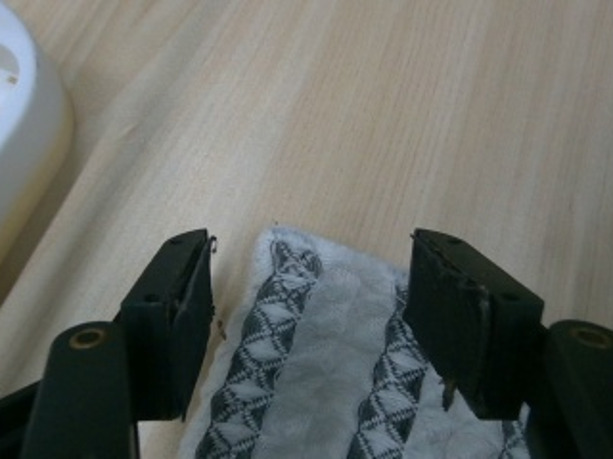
Need depth of the point at (x=305, y=213) from the camera. (in millimetres) Format: JSON
Answer: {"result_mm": 127}
How much is the distance from the point at (x=391, y=43) to the point at (x=240, y=415)? (in millimetres) Format: JSON
Answer: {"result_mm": 132}
Guess how far the point at (x=240, y=415) is from the lens. (in millimetres) Format: JSON
Answer: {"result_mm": 102}
Who's closer to the camera, the point at (x=140, y=293) or the point at (x=391, y=43)? Format: JSON
Answer: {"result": "point at (x=140, y=293)"}
I want to know how far the point at (x=458, y=400) is from the camera. (in millimetres) Format: JSON
Answer: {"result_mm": 111}
In this image, is the point at (x=295, y=305) over 50 mm away from the camera? Format: JSON
Answer: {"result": true}
Please determine how far apart the point at (x=305, y=213) and the point at (x=295, y=305) are. (in millimetres) Format: JSON
Answer: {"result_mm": 30}
How far are the point at (x=499, y=331) and the point at (x=140, y=293) from each other? (in millimetres) Format: JSON
Answer: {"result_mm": 59}
